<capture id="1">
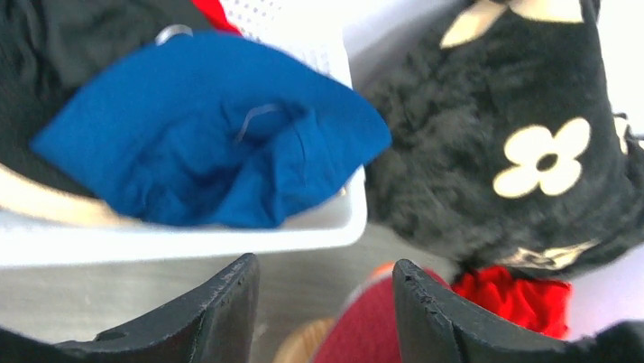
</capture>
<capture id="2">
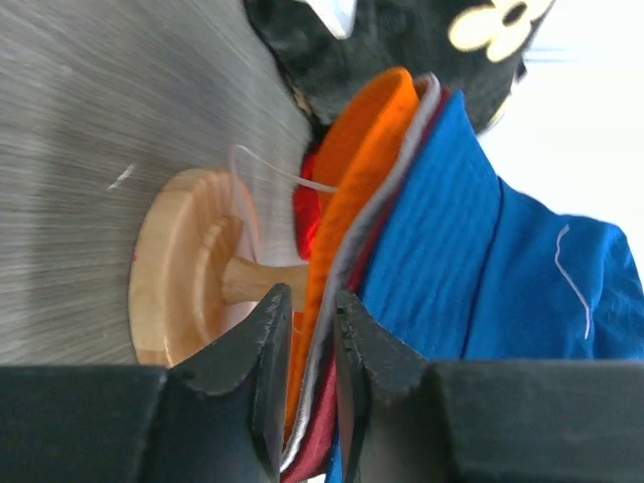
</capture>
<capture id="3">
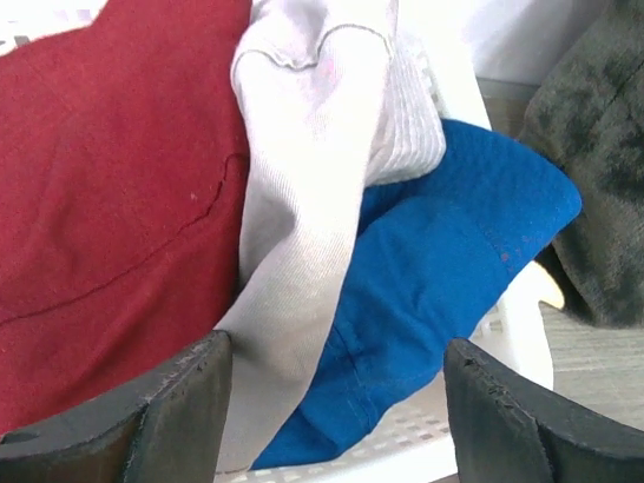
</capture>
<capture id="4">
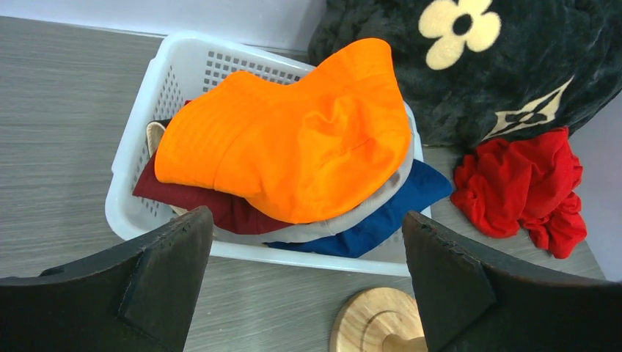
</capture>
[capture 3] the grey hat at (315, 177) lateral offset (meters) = 0.005 left
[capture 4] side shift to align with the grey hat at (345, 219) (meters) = 0.035 right
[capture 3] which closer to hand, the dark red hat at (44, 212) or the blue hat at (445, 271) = blue hat
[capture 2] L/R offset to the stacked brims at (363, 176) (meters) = 0.023 right
